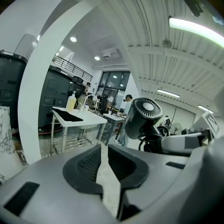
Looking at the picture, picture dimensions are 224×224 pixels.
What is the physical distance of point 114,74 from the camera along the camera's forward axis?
633.3cm

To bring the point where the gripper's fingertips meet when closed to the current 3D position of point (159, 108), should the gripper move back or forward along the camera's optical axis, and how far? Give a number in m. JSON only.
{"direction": "forward", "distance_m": 0.027}

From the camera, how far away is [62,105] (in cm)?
95.9

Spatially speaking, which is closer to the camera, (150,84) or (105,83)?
(150,84)

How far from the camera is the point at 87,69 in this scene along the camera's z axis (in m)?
6.184

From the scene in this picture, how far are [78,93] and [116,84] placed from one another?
5303mm

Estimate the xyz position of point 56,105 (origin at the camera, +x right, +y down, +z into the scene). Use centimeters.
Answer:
(-88.3, -11.0, 84.0)

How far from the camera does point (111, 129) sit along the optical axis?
1.663 meters

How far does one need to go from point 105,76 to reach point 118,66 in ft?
6.077

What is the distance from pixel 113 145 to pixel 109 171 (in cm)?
135.6

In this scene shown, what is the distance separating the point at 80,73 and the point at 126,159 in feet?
25.080

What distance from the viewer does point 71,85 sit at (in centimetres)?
130.8

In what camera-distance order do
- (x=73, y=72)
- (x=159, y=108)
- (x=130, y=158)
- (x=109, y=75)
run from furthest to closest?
(x=109, y=75), (x=73, y=72), (x=159, y=108), (x=130, y=158)

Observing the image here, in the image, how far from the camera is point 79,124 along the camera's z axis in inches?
25.14

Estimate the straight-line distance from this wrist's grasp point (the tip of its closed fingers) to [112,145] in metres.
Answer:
0.014

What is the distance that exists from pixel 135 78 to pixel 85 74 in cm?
559.6

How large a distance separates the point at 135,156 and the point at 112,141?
2186mm

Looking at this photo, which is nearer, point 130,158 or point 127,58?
point 130,158

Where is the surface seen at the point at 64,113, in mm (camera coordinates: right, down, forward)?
(-540, 18, 645)

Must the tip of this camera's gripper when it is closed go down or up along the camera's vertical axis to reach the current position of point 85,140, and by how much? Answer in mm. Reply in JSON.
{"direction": "down", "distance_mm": 554}

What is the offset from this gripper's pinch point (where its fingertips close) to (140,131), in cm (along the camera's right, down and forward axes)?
(7.1, -0.9, 3.8)

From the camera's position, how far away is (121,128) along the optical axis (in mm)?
2142

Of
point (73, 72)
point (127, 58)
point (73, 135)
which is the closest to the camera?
point (73, 135)

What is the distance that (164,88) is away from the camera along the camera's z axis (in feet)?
10.699

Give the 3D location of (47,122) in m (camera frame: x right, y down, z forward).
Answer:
(-1.003, 0.172, 0.753)

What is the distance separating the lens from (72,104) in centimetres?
84.2

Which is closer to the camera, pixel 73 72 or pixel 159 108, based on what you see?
pixel 159 108
